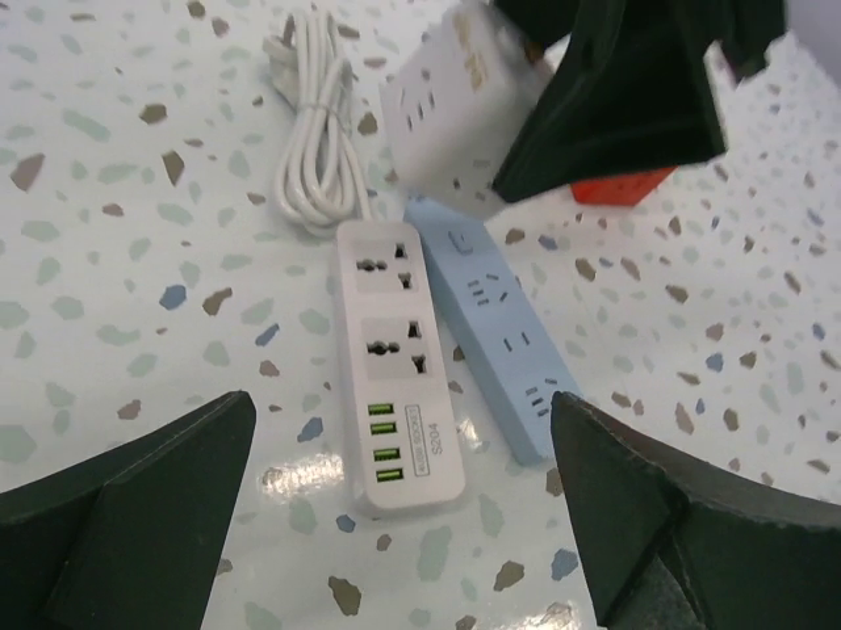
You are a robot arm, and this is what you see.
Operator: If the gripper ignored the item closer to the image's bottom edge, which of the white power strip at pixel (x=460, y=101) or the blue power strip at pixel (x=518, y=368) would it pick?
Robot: the white power strip
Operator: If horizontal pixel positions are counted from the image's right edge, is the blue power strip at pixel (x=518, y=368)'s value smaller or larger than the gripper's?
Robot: smaller
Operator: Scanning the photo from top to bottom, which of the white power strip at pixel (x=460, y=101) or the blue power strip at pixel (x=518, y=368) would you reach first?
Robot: the white power strip
